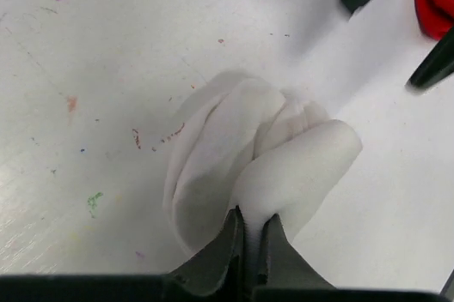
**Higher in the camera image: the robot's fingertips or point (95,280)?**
the robot's fingertips

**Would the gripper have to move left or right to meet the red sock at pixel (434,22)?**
right

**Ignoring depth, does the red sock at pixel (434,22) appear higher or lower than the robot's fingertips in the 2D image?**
higher

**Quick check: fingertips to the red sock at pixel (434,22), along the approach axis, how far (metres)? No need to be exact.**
0.16 m

